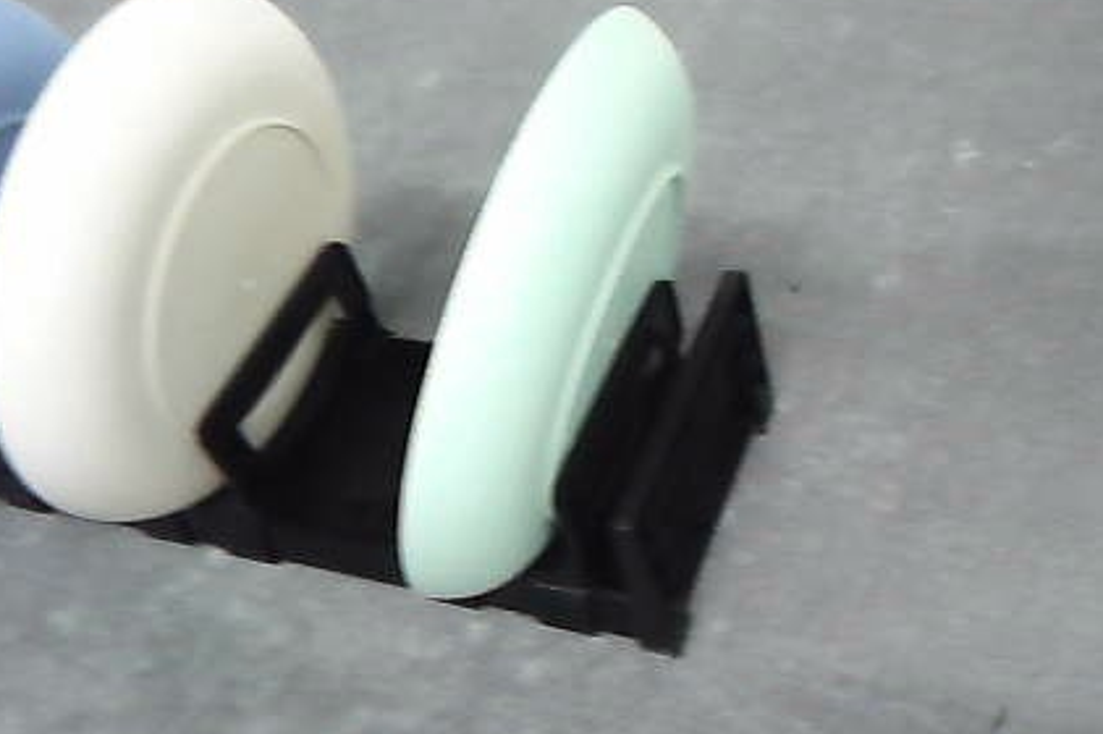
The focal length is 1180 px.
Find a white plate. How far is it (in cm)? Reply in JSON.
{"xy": [174, 190], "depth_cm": 38.1}
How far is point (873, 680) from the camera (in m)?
0.41
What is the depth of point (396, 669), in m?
0.45
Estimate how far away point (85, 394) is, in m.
0.38
